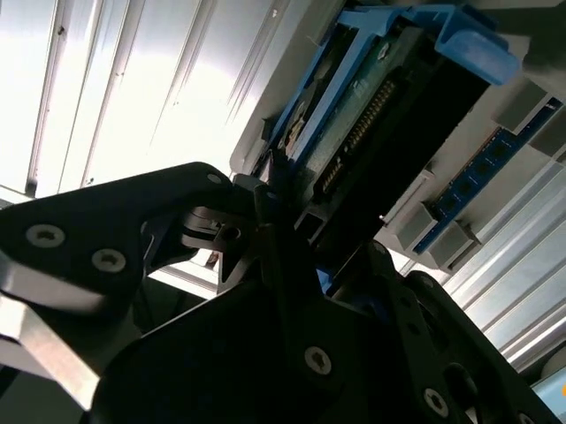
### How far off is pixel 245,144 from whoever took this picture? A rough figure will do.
I'd say 259 millimeters.

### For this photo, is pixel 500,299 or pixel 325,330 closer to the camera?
Closer: pixel 325,330

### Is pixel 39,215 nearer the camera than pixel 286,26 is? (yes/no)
yes

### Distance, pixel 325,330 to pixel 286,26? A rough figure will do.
They're about 207 millimeters apart.

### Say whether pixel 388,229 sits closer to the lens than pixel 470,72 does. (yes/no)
no

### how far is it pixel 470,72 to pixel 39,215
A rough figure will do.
Just about 104 millimeters.

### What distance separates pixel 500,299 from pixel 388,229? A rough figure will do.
Close to 153 millimeters.

